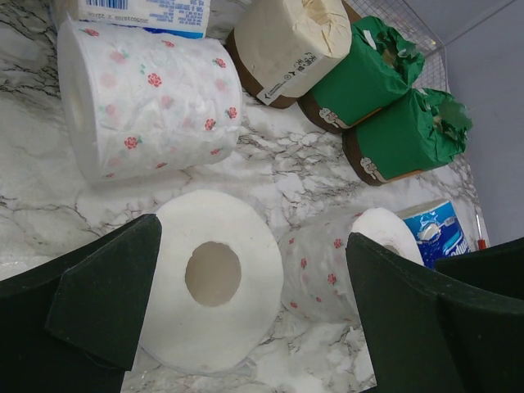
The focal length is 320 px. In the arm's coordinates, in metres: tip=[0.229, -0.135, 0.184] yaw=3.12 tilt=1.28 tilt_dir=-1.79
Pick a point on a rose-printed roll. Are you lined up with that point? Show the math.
Rose-printed roll: pixel (151, 101)
Going straight down, the gripper lands at: (198, 259)
Error right in the picture: about -0.038 m
Error up in the picture: about 0.104 m
Picture right, in the arm's axes = (cos(yaw), sin(yaw)) = (cos(3.12), sin(3.12)) = (-1.000, 0.022)
Picture up, in the arm's axes = (-sin(yaw), cos(yaw)) = (-0.022, -1.000)
Move = error right * picture right + error up * picture up = -0.038 * (-1.000, 0.022) + 0.104 * (-0.022, -1.000) = (0.036, -0.105) m
Goal = tip + move = (0.229, -0.135) + (0.036, -0.105) = (0.265, -0.240) m
Distance to move = sqrt(0.036^2 + (-0.105)^2) = 0.111 m
Lined up (within 0.02 m)? 0.111 >= 0.02, so no
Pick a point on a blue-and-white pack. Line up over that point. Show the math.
Blue-and-white pack: pixel (182, 18)
Going straight down, the gripper lands at: (198, 259)
Error right in the picture: about -0.021 m
Error up in the picture: about 0.209 m
Picture right, in the arm's axes = (cos(yaw), sin(yaw)) = (cos(3.12), sin(3.12)) = (-1.000, 0.022)
Picture up, in the arm's axes = (-sin(yaw), cos(yaw)) = (-0.022, -1.000)
Move = error right * picture right + error up * picture up = -0.021 * (-1.000, 0.022) + 0.209 * (-0.022, -1.000) = (0.016, -0.209) m
Goal = tip + move = (0.229, -0.135) + (0.016, -0.209) = (0.245, -0.344) m
Distance to move = sqrt(0.016^2 + (-0.209)^2) = 0.210 m
Lined up before moving (within 0.02 m)? 0.210 >= 0.02, so no
